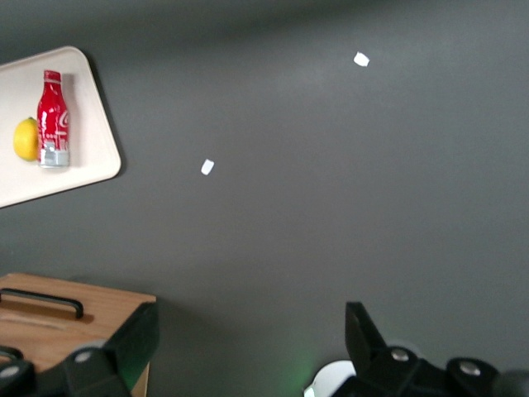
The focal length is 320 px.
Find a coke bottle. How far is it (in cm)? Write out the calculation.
Location: (53, 117)
Opposite edges: (52, 70), (52, 167)
Size in pixels = 167 - 70 = 97 px
Actual size ≈ 19.1 cm
Distance from the camera = focal length × actual size / size in pixels = 320 × 19.1 / 97 = 63.0 cm
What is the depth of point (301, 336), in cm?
73.6
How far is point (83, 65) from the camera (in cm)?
64.3
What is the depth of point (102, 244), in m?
0.704
